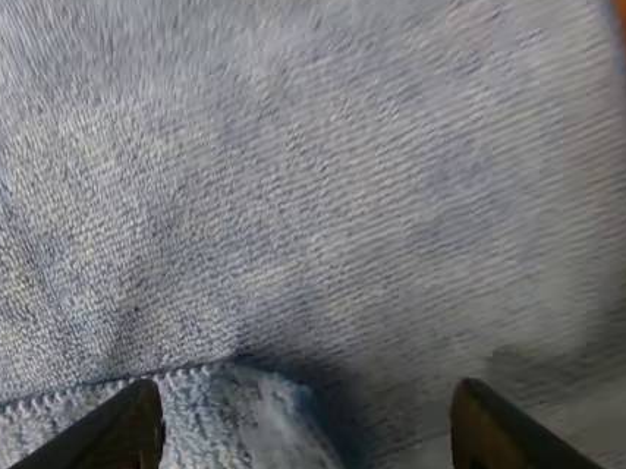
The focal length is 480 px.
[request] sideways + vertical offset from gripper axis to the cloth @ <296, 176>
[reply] left 0.1 cm, up 3.8 cm
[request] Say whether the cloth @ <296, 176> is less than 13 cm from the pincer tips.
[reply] yes
